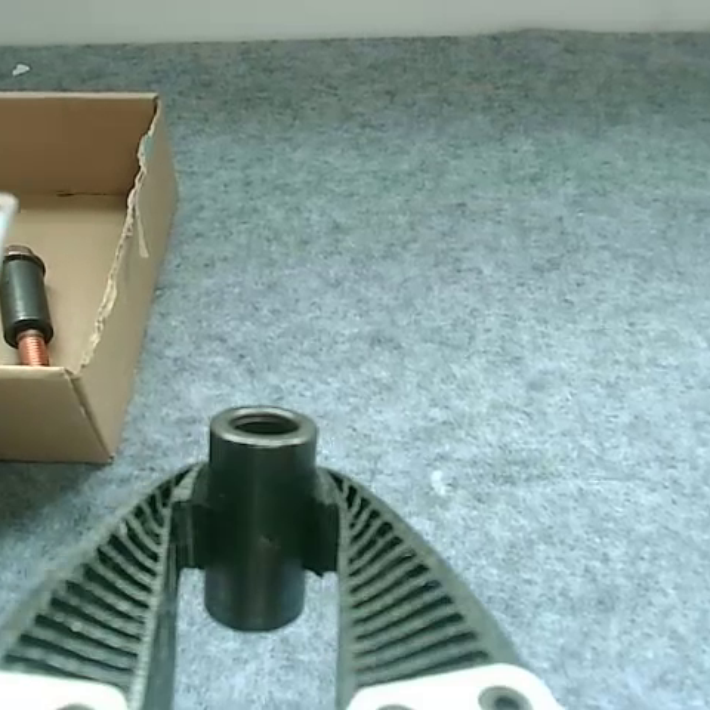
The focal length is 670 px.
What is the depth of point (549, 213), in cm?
30.5
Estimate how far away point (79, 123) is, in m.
0.29
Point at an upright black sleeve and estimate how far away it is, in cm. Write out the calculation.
Location: (259, 549)
Endpoints: (190, 516), (335, 521)
Apparent span = sqrt((335 - 190)**2 + (521 - 516)**2) = 145 px
True span ~ 2.4 cm
Distance = focal length * true span / apparent span = 670 * 2.4 / 145 = 11.1 cm
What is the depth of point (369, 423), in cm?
23.7
